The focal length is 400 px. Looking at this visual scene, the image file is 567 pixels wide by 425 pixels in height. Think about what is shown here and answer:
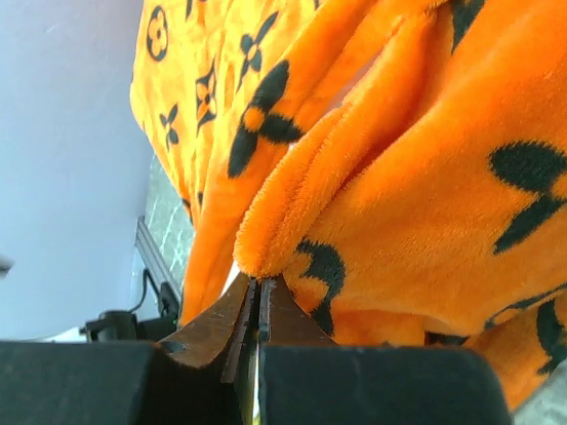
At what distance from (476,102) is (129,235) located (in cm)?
83.9

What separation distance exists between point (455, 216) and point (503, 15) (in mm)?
62

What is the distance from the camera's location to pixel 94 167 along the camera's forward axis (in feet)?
2.449

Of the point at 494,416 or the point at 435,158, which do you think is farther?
the point at 435,158

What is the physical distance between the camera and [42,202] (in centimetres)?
73.3

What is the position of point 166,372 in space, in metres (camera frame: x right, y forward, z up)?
(-0.011, 0.038, -0.015)

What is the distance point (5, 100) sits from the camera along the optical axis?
623 mm

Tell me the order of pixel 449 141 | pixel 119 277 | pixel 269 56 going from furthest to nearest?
pixel 119 277
pixel 269 56
pixel 449 141

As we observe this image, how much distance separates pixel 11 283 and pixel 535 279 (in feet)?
2.970

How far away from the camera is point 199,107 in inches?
13.53

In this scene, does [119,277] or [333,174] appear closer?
[333,174]

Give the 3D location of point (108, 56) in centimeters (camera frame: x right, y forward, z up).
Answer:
(-29.0, 66.3, 25.7)

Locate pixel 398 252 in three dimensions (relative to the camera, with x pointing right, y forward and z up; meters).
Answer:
(0.041, 0.145, -0.014)

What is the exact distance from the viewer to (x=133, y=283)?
0.931 metres

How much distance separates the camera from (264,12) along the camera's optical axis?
274mm

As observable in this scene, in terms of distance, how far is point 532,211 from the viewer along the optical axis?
0.131 metres

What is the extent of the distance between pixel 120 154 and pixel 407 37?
0.710 m

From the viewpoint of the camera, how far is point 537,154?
122mm

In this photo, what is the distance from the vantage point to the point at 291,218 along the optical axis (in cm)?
12.7

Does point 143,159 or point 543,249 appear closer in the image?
point 543,249

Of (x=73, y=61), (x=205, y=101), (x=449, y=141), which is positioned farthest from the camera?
(x=73, y=61)

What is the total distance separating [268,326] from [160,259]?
707mm

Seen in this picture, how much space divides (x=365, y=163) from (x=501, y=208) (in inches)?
1.83
